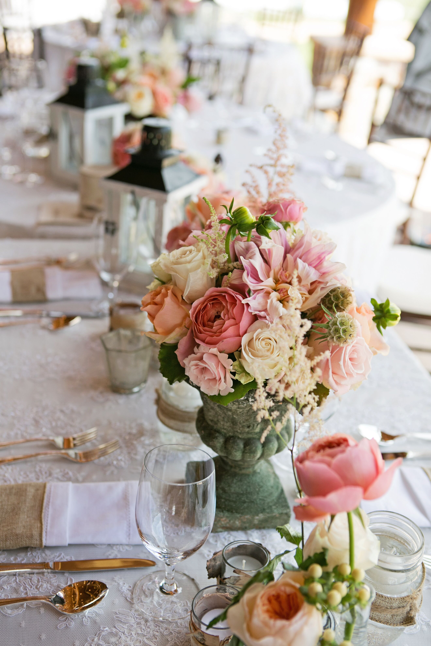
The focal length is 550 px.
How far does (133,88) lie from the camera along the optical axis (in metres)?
2.08

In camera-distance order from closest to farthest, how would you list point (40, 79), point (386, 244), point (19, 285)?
point (19, 285)
point (386, 244)
point (40, 79)

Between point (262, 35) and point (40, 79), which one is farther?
point (262, 35)

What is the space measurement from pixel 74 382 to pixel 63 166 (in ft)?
3.95

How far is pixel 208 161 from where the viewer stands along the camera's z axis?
5.47 ft

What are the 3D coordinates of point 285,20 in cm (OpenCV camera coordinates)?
(86, -371, 678)

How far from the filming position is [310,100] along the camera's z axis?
4.71 m

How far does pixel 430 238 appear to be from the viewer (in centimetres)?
272

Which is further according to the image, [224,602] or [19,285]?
[19,285]

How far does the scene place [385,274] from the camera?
7.87 ft

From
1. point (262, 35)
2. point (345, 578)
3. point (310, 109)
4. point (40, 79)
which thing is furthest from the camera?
point (262, 35)

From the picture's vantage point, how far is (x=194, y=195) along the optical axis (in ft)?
4.83

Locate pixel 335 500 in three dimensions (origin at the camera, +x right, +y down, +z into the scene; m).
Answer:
(0.10, 0.14, 0.44)

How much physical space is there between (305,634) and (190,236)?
19.4 inches

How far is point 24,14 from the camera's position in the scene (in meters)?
5.23

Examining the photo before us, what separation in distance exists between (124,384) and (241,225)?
53cm

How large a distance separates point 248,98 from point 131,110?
279cm

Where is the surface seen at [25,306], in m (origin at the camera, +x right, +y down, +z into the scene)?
(-0.48, -0.04, 1.39)

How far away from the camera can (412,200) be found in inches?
140

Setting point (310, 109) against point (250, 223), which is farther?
point (310, 109)

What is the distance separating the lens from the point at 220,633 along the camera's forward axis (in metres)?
0.60

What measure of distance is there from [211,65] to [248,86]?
0.63m

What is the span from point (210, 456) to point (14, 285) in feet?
2.88
